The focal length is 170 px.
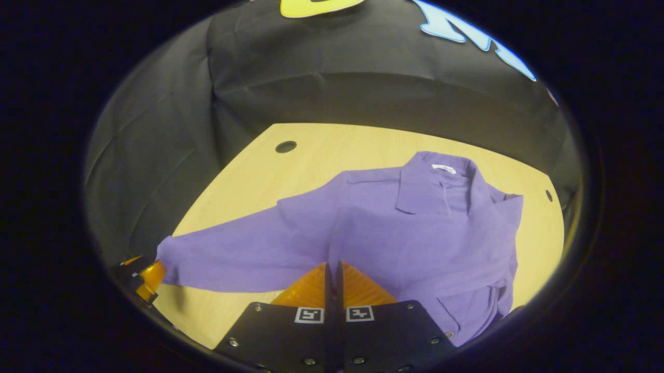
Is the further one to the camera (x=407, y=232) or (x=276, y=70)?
(x=276, y=70)

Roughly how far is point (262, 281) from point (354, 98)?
475mm

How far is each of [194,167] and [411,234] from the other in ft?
2.911

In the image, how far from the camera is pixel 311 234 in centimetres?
21.5

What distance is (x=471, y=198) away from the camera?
21.1cm

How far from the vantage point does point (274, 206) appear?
26.1 centimetres

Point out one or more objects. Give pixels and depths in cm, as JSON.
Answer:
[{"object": "light wooden table", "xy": [248, 176], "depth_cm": 33.6}, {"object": "purple collared shirt", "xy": [415, 228], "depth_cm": 20.5}]

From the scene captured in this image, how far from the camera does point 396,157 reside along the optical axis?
1.051 feet

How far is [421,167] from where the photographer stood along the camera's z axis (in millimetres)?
261

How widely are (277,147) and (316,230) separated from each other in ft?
0.935

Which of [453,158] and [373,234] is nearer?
[373,234]

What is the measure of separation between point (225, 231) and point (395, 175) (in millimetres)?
311

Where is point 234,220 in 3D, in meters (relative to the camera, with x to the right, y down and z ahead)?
(-0.171, 0.059, 0.248)

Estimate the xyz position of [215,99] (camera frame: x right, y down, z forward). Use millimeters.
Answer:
(-467, -415, 438)

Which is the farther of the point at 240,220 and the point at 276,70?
the point at 276,70

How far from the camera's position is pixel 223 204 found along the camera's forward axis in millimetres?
287

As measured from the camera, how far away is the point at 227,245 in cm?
21.1

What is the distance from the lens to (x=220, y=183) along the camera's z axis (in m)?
0.334
